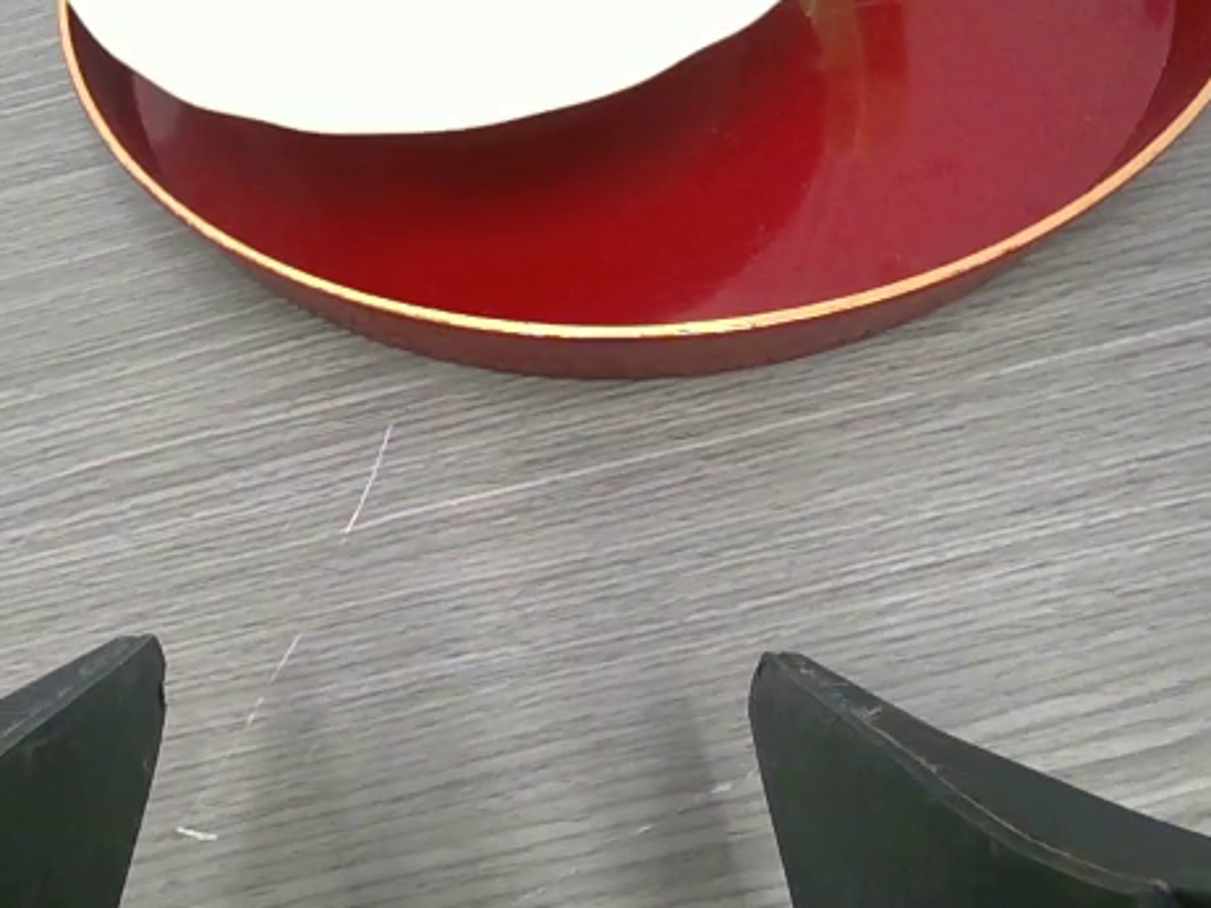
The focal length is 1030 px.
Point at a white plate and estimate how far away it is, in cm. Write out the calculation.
Pixel: (299, 30)
Edge pixels: (92, 32), (733, 32)
Size in the image = 733 − 92 = 641 px
True size ≈ 14.4 cm
Depth = focal length × true size / size in the image = 1030 × 14.4 / 641 = 23.1 cm
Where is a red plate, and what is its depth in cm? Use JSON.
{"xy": [827, 174], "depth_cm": 23.6}
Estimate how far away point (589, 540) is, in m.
0.210
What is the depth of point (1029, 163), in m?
0.230
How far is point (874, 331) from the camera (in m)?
0.218
